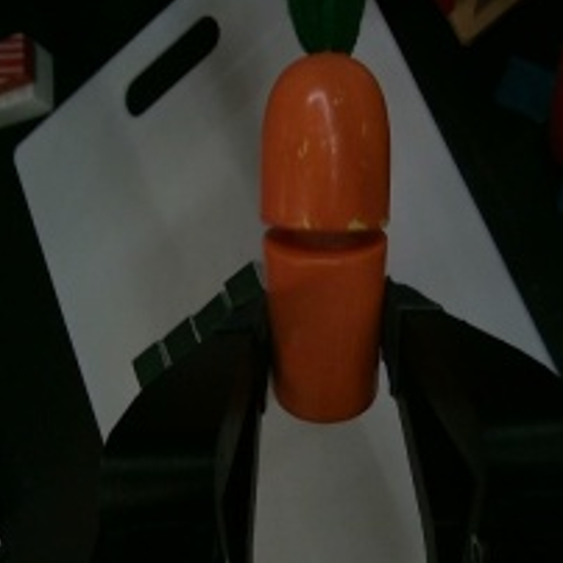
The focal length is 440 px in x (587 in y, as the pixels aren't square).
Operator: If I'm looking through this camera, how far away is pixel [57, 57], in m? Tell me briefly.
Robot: The distance from the camera to pixel [57, 57] is 0.342 meters.
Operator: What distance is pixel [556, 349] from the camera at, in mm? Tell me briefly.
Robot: The distance from the camera to pixel [556, 349] is 242 millimeters.
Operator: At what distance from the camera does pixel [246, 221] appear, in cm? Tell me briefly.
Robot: Pixel [246, 221] is at a depth of 28.2 centimeters.
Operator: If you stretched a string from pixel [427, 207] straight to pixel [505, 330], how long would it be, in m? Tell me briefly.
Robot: Going straight from pixel [427, 207] to pixel [505, 330] covers 0.069 meters.
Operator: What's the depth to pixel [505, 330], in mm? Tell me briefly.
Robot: The camera is separated from pixel [505, 330] by 243 millimeters.
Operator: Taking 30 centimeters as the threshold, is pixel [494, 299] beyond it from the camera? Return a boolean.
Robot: false
